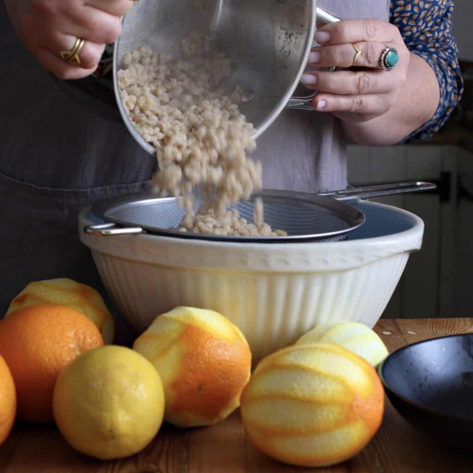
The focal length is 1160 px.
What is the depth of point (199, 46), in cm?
101.2
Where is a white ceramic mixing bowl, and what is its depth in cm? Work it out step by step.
Location: (261, 277)
Edges: (102, 280), (403, 270)
Span in pixels = √((403 - 102)² + (280 - 270)²) = 301 px
Real span ≈ 22.4 cm
Distance = focal length · real span / span in pixels = 1160 · 22.4 / 301 = 86.3 cm
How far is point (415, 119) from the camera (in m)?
1.212
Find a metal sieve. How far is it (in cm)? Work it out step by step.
Location: (275, 208)
Edges: (84, 229), (434, 189)
Span in pixels = √((434 - 84)² + (229 - 189)²) = 352 px
Real span ≈ 31.1 cm
Distance = focal length · real span / span in pixels = 1160 · 31.1 / 352 = 102.5 cm
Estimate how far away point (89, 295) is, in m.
0.895
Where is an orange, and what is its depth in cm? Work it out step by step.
Location: (312, 404)
Edges: (241, 413), (383, 396)
Span in pixels = √((383 - 241)² + (413 - 396)²) = 143 px
Real span ≈ 9.1 cm
Distance = focal length · real span / span in pixels = 1160 · 9.1 / 143 = 73.8 cm
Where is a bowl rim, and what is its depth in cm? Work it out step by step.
Location: (287, 244)
Edges: (81, 228), (424, 230)
Span in pixels = √((424 - 81)² + (230 - 228)²) = 343 px
Real span ≈ 25.1 cm
Distance = focal length · real span / span in pixels = 1160 · 25.1 / 343 = 84.9 cm
